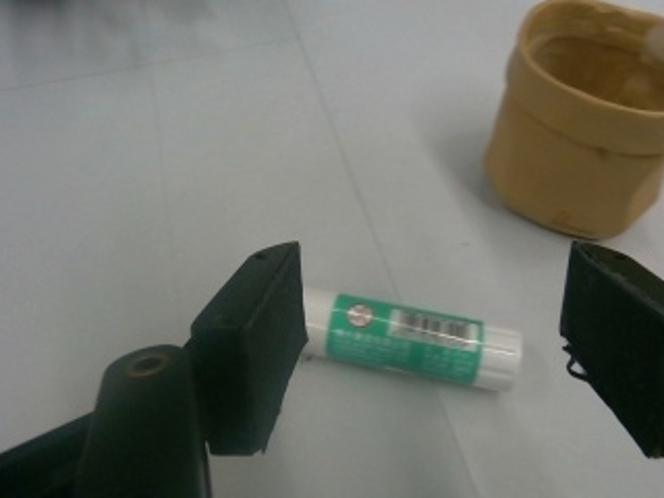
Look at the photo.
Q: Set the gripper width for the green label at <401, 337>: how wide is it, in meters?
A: 0.023m
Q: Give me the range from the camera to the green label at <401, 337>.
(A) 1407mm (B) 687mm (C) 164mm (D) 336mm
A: C
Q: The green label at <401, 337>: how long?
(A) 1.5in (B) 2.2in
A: B
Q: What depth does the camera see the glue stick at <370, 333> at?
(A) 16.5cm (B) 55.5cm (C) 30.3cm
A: A
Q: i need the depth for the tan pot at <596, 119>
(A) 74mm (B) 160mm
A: B
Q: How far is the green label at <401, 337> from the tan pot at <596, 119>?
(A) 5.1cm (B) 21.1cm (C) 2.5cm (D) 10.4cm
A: D
